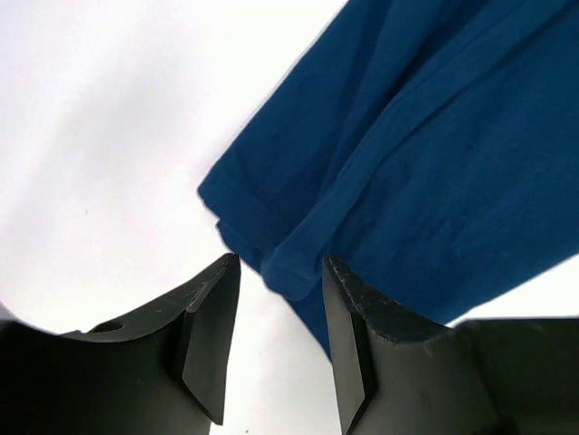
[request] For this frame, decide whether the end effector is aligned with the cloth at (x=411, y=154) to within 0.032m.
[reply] no
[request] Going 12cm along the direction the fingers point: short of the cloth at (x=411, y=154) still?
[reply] no
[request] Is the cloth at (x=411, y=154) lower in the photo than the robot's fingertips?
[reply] no
